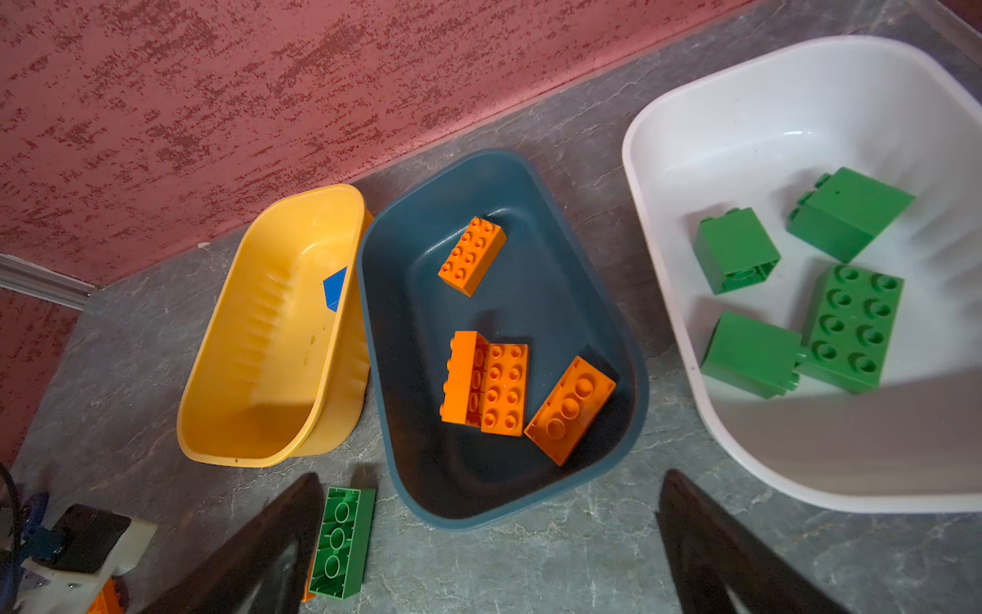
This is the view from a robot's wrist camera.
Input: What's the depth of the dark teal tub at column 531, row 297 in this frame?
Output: about 11.5 in
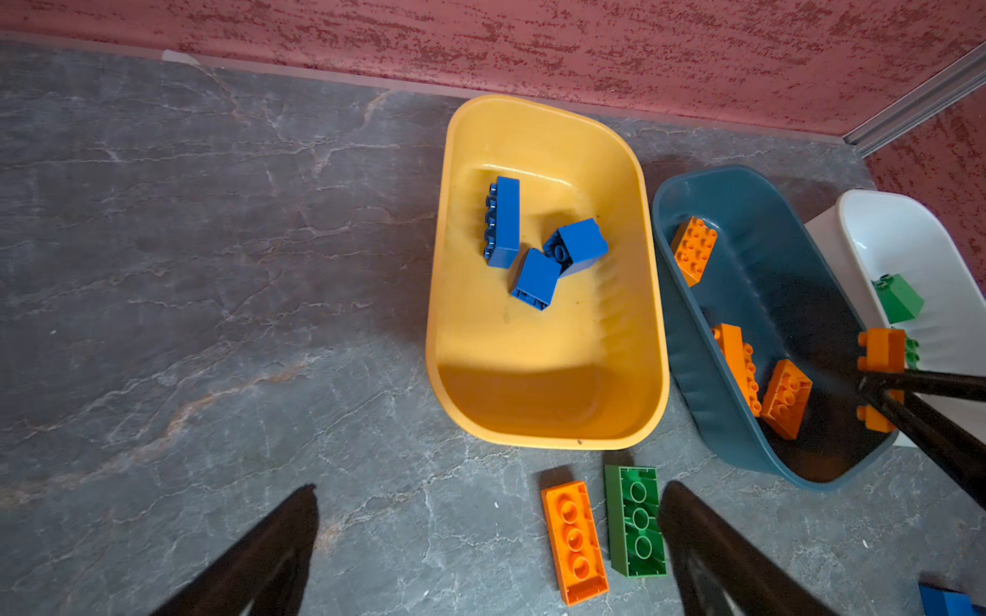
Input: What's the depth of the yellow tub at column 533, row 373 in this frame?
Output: about 10.9 in
